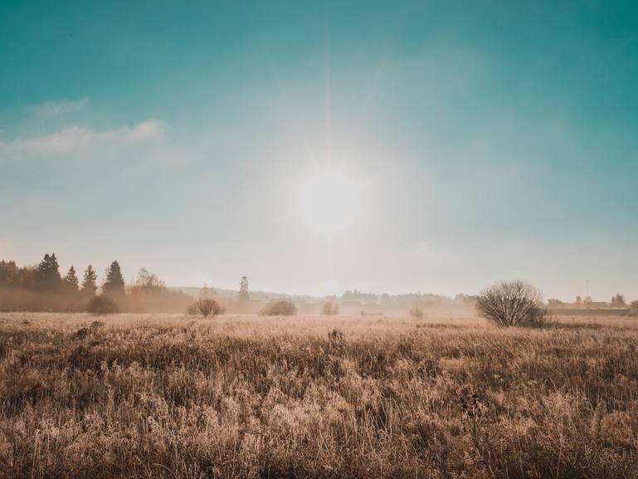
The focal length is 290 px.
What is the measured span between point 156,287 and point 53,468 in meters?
87.5

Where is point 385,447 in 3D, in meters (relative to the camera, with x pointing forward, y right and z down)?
(3.32, 0.75, 2.36)

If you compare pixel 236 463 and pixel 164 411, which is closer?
pixel 236 463

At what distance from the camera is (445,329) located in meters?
15.5

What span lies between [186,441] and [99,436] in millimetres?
1335

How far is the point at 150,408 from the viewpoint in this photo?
4791mm

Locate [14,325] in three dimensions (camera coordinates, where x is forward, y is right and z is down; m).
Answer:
(14.91, -15.40, 4.37)

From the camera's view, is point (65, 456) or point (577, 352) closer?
point (65, 456)

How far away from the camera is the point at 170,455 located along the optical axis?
313cm

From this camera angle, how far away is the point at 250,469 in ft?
9.21

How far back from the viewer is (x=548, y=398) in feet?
15.9

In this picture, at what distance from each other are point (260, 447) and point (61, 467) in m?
1.92

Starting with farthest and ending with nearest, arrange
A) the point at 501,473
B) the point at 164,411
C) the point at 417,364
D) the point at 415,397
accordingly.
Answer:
1. the point at 417,364
2. the point at 415,397
3. the point at 164,411
4. the point at 501,473

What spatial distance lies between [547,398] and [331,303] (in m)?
56.6

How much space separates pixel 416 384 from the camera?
5589mm

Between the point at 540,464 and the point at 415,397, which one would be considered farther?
the point at 415,397

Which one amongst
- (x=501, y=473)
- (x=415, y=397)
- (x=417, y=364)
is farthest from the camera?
(x=417, y=364)

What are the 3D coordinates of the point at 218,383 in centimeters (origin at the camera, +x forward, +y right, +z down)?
(564, -192, 279)

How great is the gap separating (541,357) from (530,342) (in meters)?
2.64

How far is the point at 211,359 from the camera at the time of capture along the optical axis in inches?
312

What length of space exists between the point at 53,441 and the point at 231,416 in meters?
2.00

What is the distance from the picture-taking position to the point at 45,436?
11.7 feet

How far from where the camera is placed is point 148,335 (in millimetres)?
11184
